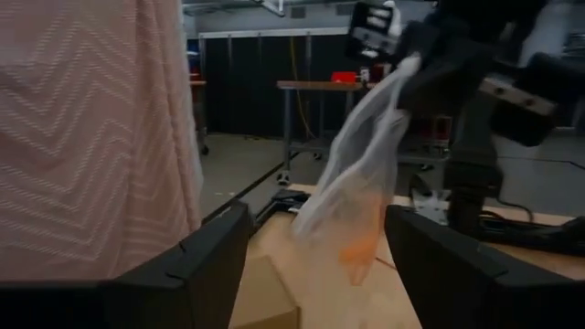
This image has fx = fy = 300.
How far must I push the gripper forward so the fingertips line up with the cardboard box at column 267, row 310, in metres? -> 0.122 metres
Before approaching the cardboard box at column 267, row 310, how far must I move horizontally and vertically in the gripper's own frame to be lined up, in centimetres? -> 3.7 centimetres to the left, then 17.1 centimetres down
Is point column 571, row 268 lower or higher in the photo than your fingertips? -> lower
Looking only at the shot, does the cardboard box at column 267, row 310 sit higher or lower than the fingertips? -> lower
